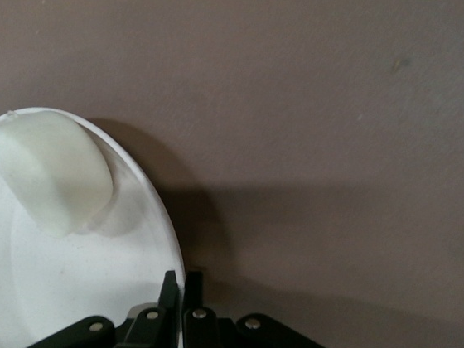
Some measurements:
(1) Which is nearest the camera out of the plate and the bun?
(A) the plate
(B) the bun
Solution: B
(2) How wide do my fingers need to spread to hold the bun?
(A) 1.1 cm
(B) 2.2 cm
(C) 4.2 cm
(D) 8.1 cm
Solution: C
(3) The length of the bun is what?
(A) 3.3 cm
(B) 6.5 cm
(C) 1.7 cm
(D) 0.9 cm
Solution: B
